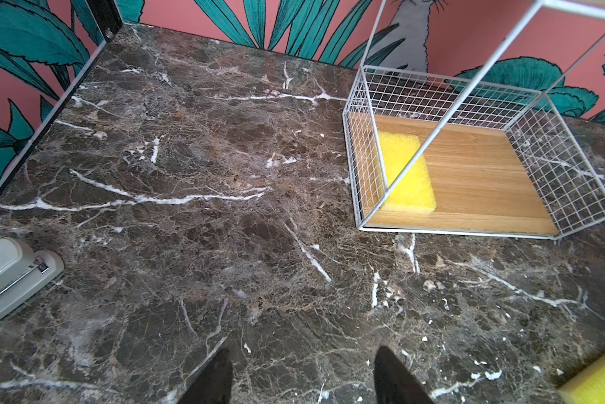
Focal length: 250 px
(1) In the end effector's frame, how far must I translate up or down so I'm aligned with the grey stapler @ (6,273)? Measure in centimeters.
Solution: The up/down move of the end effector in its own frame that lines it up with the grey stapler @ (6,273) is 4.5 cm down.
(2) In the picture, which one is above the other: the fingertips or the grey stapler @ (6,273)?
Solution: The grey stapler @ (6,273) appears above the fingertips in the picture.
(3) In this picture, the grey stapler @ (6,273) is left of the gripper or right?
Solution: That's left.
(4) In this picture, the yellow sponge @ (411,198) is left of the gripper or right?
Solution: That's right.
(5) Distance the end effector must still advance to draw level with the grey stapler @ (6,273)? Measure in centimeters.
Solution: Roughly 10.7 cm ahead of the tips.
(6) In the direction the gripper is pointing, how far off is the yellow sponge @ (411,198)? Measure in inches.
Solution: Estimated 9.1 in.
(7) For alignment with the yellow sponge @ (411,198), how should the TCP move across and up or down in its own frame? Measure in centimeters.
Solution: The gripper should go 14.3 cm to the right and 3.6 cm down.
